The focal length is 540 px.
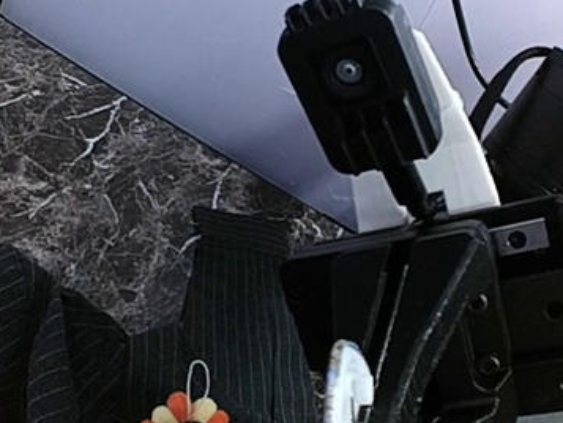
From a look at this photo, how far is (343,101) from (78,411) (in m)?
0.281

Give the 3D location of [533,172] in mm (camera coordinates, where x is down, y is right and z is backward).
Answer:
(-15, 106, -210)

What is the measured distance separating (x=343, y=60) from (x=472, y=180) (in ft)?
0.219

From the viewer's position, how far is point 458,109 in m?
0.173

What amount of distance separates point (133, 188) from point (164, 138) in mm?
120

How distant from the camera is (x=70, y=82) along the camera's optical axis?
0.662 metres

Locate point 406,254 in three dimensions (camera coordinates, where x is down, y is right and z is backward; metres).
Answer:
(0.013, 0.037, -0.157)

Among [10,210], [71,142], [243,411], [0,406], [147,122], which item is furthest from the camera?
[147,122]

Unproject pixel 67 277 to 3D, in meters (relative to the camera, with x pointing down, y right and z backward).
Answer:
(0.059, -0.188, -0.450)

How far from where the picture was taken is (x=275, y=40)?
678mm

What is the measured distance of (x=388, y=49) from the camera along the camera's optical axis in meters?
0.142

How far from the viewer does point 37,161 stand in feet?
1.740

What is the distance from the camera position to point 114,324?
377 mm

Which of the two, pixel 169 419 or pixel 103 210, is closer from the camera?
pixel 169 419

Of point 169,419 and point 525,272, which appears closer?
point 525,272

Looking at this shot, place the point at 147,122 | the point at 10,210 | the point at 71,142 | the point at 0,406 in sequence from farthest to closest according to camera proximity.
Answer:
1. the point at 147,122
2. the point at 71,142
3. the point at 10,210
4. the point at 0,406

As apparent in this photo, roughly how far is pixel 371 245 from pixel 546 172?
0.096m

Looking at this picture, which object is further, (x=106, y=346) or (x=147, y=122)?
(x=147, y=122)

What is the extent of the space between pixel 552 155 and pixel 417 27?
1.549 feet

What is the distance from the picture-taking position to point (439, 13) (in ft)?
2.002

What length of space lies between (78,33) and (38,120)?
229 mm

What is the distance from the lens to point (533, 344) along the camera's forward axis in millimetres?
159

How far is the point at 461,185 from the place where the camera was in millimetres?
181
